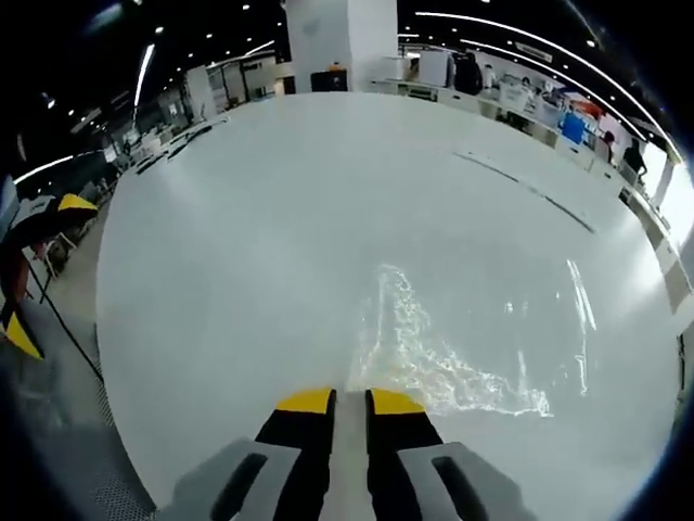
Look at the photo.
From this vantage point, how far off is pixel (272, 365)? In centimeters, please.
Estimated at 14.3 centimeters.
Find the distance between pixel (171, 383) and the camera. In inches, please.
Approximately 5.1 inches.
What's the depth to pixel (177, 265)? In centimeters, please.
Its depth is about 20.9 centimeters.
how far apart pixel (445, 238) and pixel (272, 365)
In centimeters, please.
Close to 18.9 centimeters.
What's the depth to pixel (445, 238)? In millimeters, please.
Maybe 209 millimeters.
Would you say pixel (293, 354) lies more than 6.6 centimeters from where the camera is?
yep
